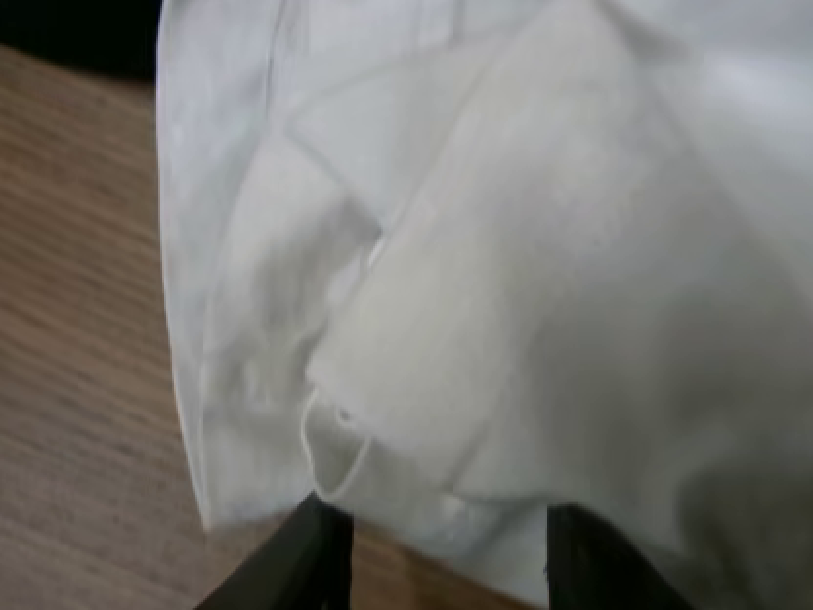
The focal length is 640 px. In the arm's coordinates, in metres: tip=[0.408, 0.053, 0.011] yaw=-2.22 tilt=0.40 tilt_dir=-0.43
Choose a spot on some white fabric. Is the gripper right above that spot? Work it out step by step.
White fabric: at (620, 190)
Spot straight below the gripper: (458, 467)
Offset right in the image ≈ 0.028 m
Offset up in the image ≈ 0.051 m
Image right, in the arm's axes = (cos(yaw), sin(yaw)) = (cos(-2.22), sin(-2.22)) = (-0.605, -0.797)
Image up, in the arm's axes = (-sin(yaw), cos(yaw)) = (0.797, -0.605)
Move = offset right · image right + offset up · image up = 0.028 · (-0.605, -0.797) + 0.051 · (0.797, -0.605) = (0.024, -0.053) m
Target = tip + move = (0.408, 0.053) + (0.024, -0.053) = (0.432, 0.000) m
Distance to move = √(0.024² + (-0.053)²) = 0.058 m
Lined up (within 0.02 m)? 0.058 ≥ 0.02, so no
